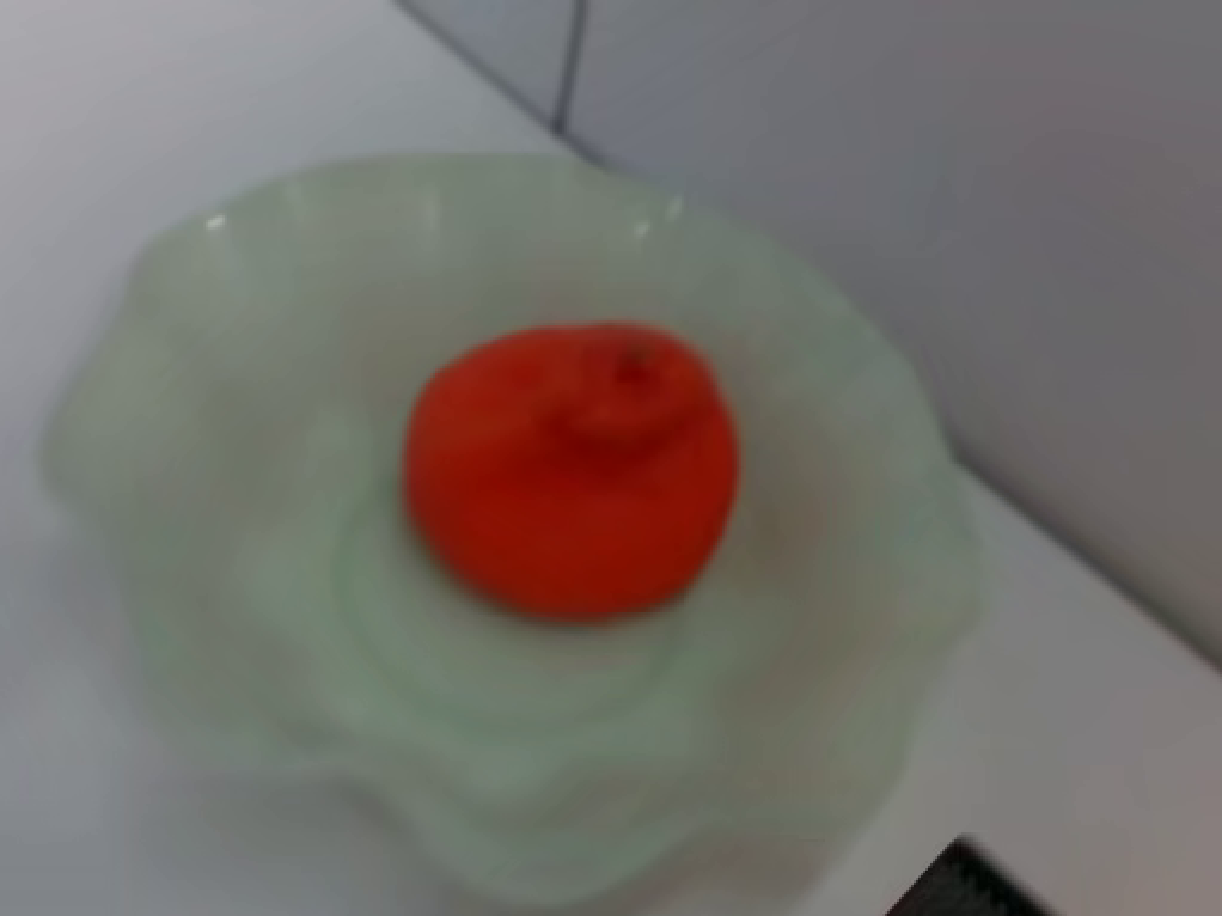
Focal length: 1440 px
Input: the plate at x=156, y=314 how wide
a) 453 millimetres
b) 220 millimetres
c) 315 millimetres
d) 650 millimetres
Output: b
Input: What's the z-distance of the plate at x=156, y=314 from the camera?
a) 205 millimetres
b) 344 millimetres
c) 73 millimetres
d) 122 millimetres
Output: b
Input: Give the depth of the orange at x=572, y=469 relative to the camera.
a) 347 millimetres
b) 244 millimetres
c) 495 millimetres
d) 171 millimetres
Output: a
